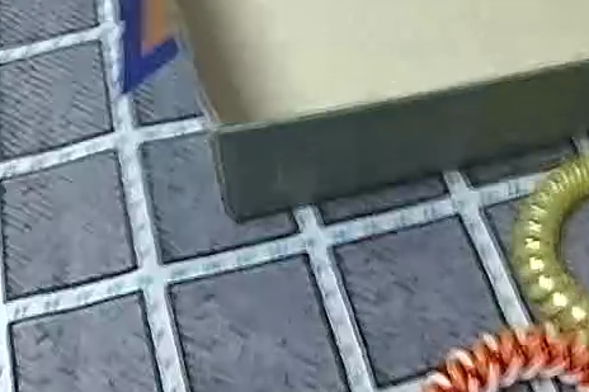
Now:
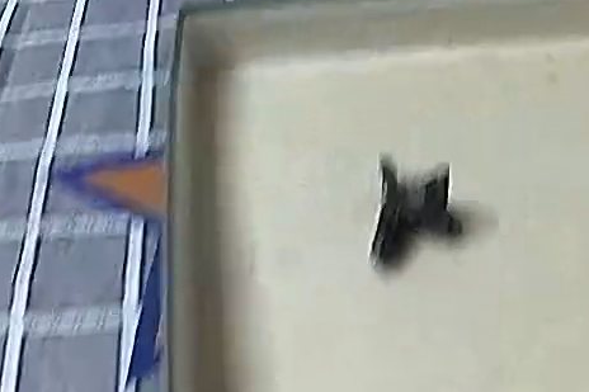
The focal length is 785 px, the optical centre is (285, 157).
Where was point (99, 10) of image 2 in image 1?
out of view
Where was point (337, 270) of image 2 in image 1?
out of view
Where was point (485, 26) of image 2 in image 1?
out of view
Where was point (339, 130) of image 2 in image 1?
out of view
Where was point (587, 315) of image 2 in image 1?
out of view
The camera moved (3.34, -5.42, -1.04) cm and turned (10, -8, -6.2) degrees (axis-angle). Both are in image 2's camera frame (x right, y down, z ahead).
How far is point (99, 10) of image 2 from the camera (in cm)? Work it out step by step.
Same point in image 1: out of view, so can't triangulate
Depth: about 39.3 cm
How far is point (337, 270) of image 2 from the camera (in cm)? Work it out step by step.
Same point in image 1: out of view, so can't triangulate
Depth: about 25.9 cm
